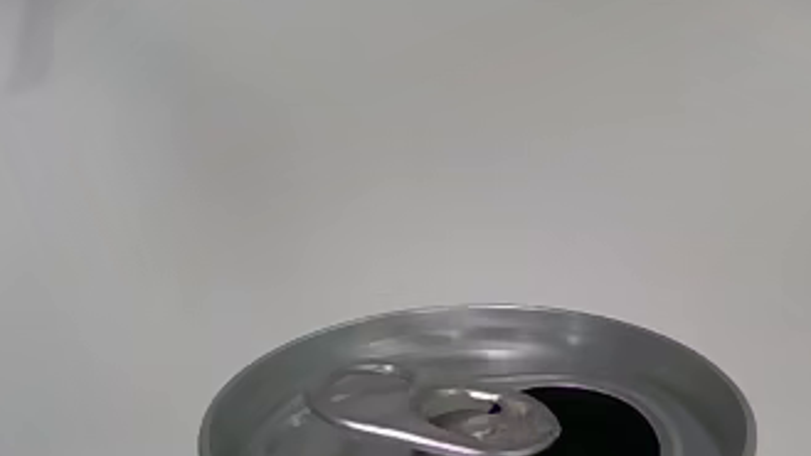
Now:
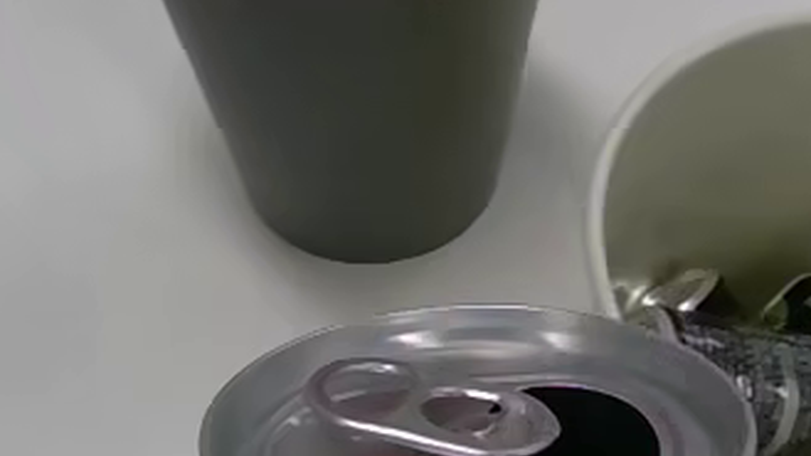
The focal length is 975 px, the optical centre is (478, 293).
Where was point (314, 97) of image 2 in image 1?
out of view
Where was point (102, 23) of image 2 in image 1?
out of view
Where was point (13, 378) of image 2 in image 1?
out of view
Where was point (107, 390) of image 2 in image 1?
out of view
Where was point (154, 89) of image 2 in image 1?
out of view
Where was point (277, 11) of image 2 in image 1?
out of view
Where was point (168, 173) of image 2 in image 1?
out of view
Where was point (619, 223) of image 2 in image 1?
out of view
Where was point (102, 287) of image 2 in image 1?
out of view
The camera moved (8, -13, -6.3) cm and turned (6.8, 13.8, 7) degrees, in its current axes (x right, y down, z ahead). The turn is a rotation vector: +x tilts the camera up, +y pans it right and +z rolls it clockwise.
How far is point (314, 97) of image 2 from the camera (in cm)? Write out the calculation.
Same point in image 1: out of view, so can't triangulate
Estimated depth ≈ 42.0 cm
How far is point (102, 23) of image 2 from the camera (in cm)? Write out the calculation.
Same point in image 1: out of view, so can't triangulate
Estimated depth ≈ 64.4 cm
